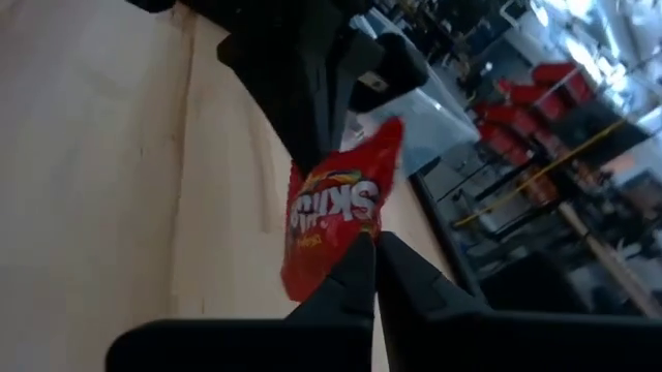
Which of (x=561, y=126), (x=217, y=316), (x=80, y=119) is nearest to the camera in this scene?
(x=217, y=316)

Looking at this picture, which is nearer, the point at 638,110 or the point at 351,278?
the point at 351,278

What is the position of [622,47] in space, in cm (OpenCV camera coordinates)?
(329.0, -161.1, 378.5)

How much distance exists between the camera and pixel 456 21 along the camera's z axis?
4509mm

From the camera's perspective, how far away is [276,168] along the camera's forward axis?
35.8 centimetres

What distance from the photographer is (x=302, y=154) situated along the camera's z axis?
0.499 ft

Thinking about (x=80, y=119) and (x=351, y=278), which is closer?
(x=351, y=278)

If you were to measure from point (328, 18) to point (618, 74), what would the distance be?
16.118 feet

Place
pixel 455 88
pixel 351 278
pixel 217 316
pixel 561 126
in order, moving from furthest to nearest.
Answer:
pixel 455 88, pixel 561 126, pixel 217 316, pixel 351 278

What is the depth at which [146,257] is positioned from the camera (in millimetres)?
211

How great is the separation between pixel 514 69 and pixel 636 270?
9.411 feet

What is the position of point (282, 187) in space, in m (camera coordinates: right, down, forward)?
(-0.052, -0.001, 0.345)

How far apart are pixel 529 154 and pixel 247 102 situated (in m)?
3.58

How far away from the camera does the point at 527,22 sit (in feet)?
14.34

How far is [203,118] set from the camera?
32.8 centimetres

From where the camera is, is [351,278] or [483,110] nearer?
[351,278]

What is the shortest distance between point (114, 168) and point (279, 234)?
5.41 inches

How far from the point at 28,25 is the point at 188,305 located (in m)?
0.25

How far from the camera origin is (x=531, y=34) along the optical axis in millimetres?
4356

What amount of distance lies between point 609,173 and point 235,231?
11.627 feet

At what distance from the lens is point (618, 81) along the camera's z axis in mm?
3693

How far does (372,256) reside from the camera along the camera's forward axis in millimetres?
85

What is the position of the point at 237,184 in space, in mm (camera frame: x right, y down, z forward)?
(-87, -3, 305)
